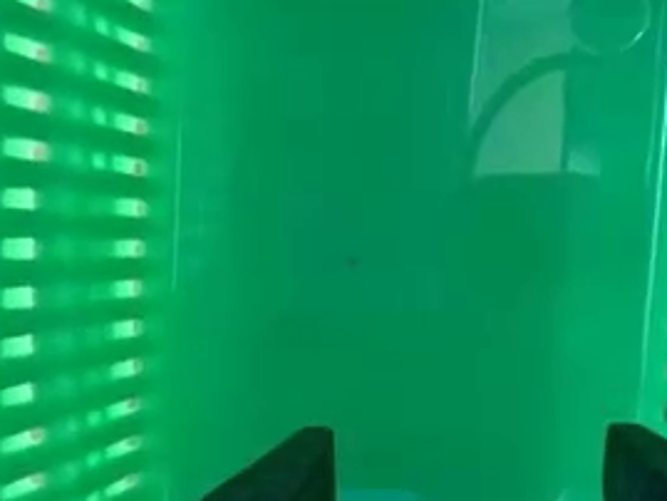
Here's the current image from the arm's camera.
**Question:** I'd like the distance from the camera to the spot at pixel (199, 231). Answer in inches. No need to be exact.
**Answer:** 7

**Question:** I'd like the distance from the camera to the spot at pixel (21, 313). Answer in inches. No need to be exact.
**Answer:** 5

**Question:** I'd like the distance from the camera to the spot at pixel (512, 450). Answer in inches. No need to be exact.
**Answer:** 6

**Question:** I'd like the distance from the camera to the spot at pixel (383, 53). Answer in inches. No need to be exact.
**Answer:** 6

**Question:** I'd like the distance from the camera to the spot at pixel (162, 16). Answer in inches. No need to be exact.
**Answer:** 6

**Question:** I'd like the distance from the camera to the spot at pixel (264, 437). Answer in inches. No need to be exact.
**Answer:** 6

